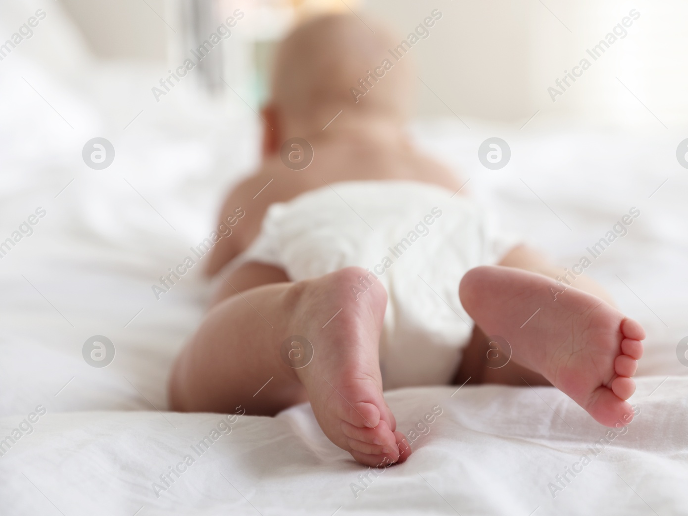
**Please tell me the depth of the point at (273, 185) as seen from the camera.
[A] 0.742 m
[B] 0.371 m**
[A] 0.742 m

**Is the white diaper nearer than 0.39 m to the camera or not?
[A] No
[B] Yes**
[A] No

**The point at (612, 325) is how far from the camera?
[A] 0.313 m
[B] 0.481 m**
[B] 0.481 m

**dist the white diaper at (396, 257) to the point at (612, 325)?
[A] 0.169 m
[B] 0.239 m**
[A] 0.169 m

**Under 1 m from the camera, the point at (575, 246)?
[A] No
[B] Yes**
[B] Yes

**Let me know whether the point at (449, 262) is farther from the camera than 1 m.
[A] Yes
[B] No**
[B] No

**What distance separates the point at (273, 185) from the point at (575, 246)?
[A] 0.268 m
[B] 0.095 m
[C] 0.160 m
[D] 0.057 m**
[A] 0.268 m

